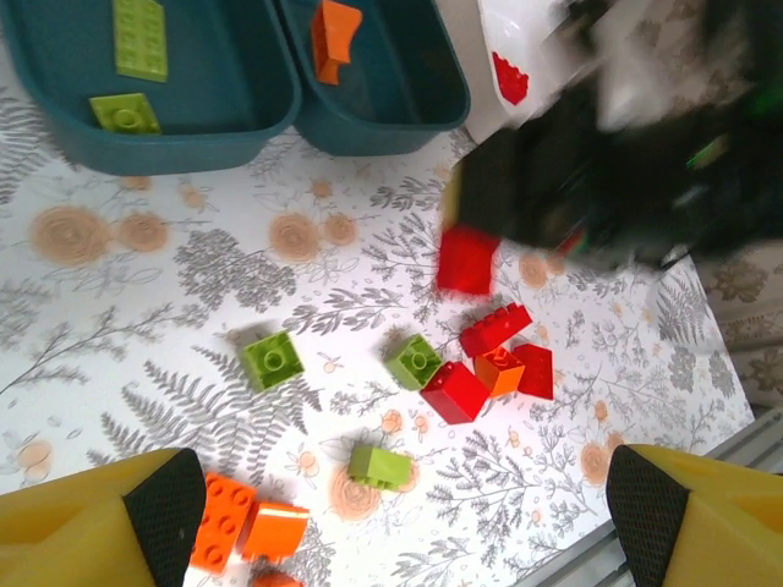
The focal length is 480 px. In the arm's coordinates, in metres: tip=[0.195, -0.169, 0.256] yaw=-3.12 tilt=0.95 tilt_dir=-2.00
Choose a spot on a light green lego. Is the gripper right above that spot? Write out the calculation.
Light green lego: at (135, 64)
Spot straight below the gripper: (195, 476)
Offset right in the image ≈ -0.081 m
Offset up in the image ≈ 0.274 m
Image right, in the arm's axes = (cos(yaw), sin(yaw)) = (cos(-3.12), sin(-3.12)) = (-1.000, -0.022)
Image up, in the arm's axes = (-sin(yaw), cos(yaw)) = (0.022, -1.000)
Move = offset right * image right + offset up * image up = -0.081 * (-1.000, -0.022) + 0.274 * (0.022, -1.000) = (0.087, -0.272) m
New position = tip + move = (0.195, -0.169) + (0.087, -0.272) = (0.282, -0.441) m
Distance to move = sqrt(0.087^2 + (-0.272)^2) = 0.286 m
Lined up (within 0.02 m)? 0.286 >= 0.02, so no
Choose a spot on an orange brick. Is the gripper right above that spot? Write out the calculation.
Orange brick: at (498, 369)
Spot straight below the gripper: (195, 476)
Offset right in the image ≈ 0.230 m
Offset up in the image ≈ 0.085 m
Image right, in the arm's axes = (cos(yaw), sin(yaw)) = (cos(-3.12), sin(-3.12)) = (-1.000, -0.022)
Image up, in the arm's axes = (-sin(yaw), cos(yaw)) = (0.022, -1.000)
Move = offset right * image right + offset up * image up = 0.230 * (-1.000, -0.022) + 0.085 * (0.022, -1.000) = (-0.228, -0.090) m
New position = tip + move = (0.195, -0.169) + (-0.228, -0.090) = (-0.033, -0.259) m
Distance to move = sqrt((-0.228)^2 + (-0.090)^2) = 0.245 m
Lined up (within 0.02 m)? 0.245 >= 0.02, so no
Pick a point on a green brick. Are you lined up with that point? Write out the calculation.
Green brick: at (414, 363)
Spot straight below the gripper: (195, 476)
Offset right in the image ≈ 0.145 m
Offset up in the image ≈ 0.082 m
Image right, in the arm's axes = (cos(yaw), sin(yaw)) = (cos(-3.12), sin(-3.12)) = (-1.000, -0.022)
Image up, in the arm's axes = (-sin(yaw), cos(yaw)) = (0.022, -1.000)
Move = offset right * image right + offset up * image up = 0.145 * (-1.000, -0.022) + 0.082 * (0.022, -1.000) = (-0.143, -0.085) m
New position = tip + move = (0.195, -0.169) + (-0.143, -0.085) = (0.052, -0.254) m
Distance to move = sqrt((-0.143)^2 + (-0.085)^2) = 0.166 m
Lined up (within 0.02 m)? 0.166 >= 0.02, so no
